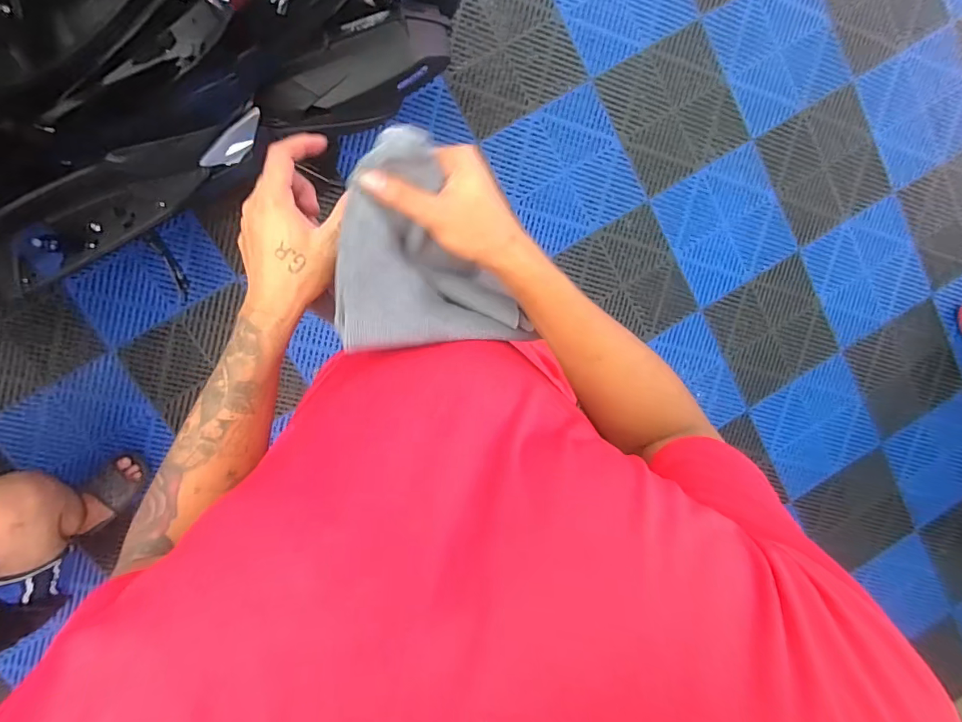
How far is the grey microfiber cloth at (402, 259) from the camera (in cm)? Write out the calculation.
Edge pixels: (408, 124), (408, 347)
Real size ≈ 17.7 cm
Size in the image = 347 - 124 = 223 px
Focal length ≈ 440 px
Depth = focal length · real size / size in the image = 440 · 17.7 / 223 = 34.9 cm
